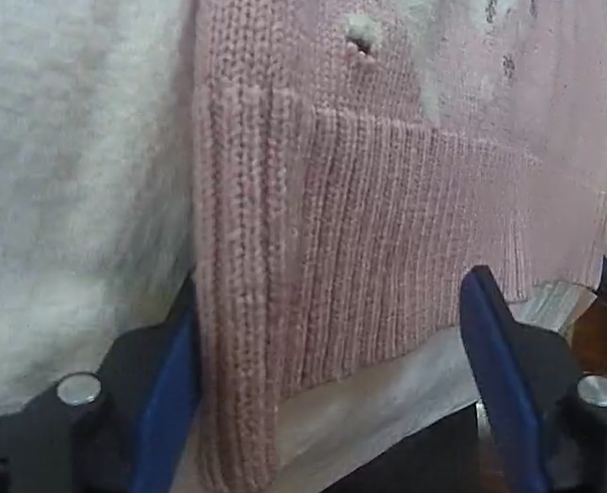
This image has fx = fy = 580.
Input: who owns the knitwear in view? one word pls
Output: Unknown
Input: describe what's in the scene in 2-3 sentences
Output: A pink knit garment with a wide ribbed band and a hole in the knit lies on top of white fabric. Two dark gripper fingers with blue inner faces reach in from the bottom left and right. A dark area and a bit of brown surface show at the lower right.
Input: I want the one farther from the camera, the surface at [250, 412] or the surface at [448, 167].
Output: surface at [448, 167]
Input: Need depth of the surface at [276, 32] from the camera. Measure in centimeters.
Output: 10.4
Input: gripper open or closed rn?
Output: Open, fingers apart
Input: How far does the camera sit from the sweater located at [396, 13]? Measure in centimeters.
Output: 14.6
